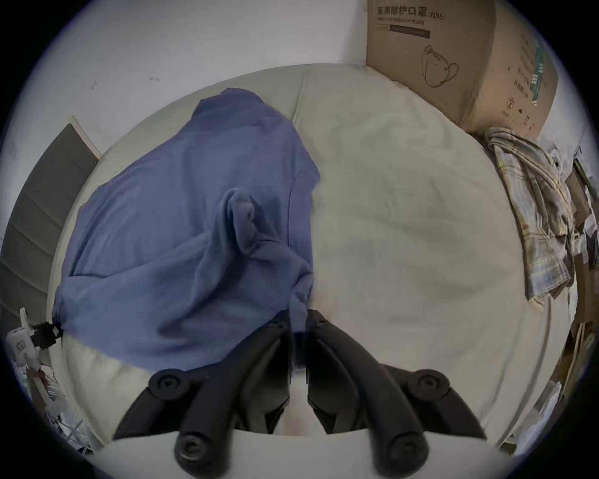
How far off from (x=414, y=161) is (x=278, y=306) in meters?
0.223

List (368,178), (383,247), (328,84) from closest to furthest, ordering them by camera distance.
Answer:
(383,247) → (368,178) → (328,84)

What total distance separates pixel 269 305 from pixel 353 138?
214 mm

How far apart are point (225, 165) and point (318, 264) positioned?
0.512ft

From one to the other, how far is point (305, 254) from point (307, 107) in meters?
0.263

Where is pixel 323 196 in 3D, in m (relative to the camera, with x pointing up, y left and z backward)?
(0.040, -0.023, -0.158)

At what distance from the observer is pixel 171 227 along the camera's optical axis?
0.158 m

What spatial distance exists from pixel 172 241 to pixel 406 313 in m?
0.220

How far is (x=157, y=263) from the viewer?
0.435ft

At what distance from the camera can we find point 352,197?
0.514ft

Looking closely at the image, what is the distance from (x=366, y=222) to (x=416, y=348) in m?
0.111

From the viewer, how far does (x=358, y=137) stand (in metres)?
0.199

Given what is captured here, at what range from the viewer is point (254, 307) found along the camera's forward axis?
12.6cm

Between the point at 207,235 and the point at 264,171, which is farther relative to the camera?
the point at 264,171

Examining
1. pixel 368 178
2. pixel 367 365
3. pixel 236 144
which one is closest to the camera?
pixel 367 365

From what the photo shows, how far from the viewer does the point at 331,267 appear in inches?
5.12

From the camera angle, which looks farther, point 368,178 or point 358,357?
point 368,178

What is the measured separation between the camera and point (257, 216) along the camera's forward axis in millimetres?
145

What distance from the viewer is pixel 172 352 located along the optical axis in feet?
0.350

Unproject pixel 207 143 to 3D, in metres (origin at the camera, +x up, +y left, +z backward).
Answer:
(0.139, 0.132, -0.210)

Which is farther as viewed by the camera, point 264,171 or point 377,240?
point 264,171

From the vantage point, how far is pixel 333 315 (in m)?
0.115

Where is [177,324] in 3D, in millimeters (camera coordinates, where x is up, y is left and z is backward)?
(-72, 103, -116)
